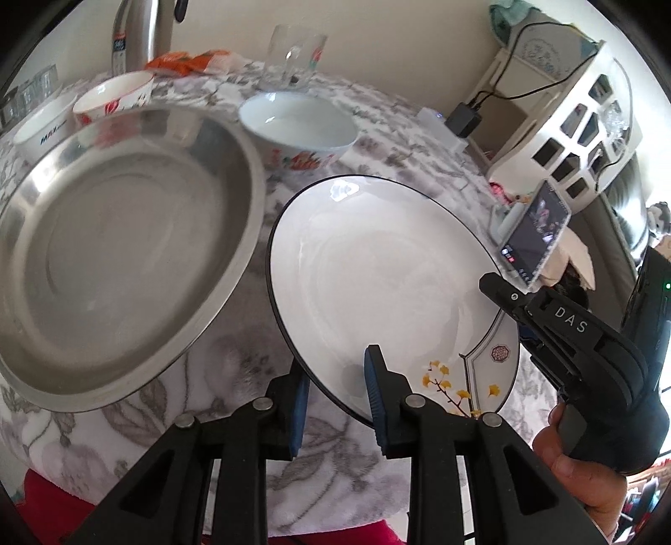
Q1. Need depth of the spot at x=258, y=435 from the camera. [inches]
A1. 2.5 inches

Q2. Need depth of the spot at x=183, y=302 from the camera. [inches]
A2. 4.9 inches

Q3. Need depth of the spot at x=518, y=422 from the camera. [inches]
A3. 7.7 inches

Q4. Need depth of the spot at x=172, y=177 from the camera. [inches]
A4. 6.1 inches

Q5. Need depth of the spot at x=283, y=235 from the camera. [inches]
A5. 5.2 inches

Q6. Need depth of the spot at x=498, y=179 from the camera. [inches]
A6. 15.7 inches

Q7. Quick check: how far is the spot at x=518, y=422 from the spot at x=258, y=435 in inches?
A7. 10.9 inches

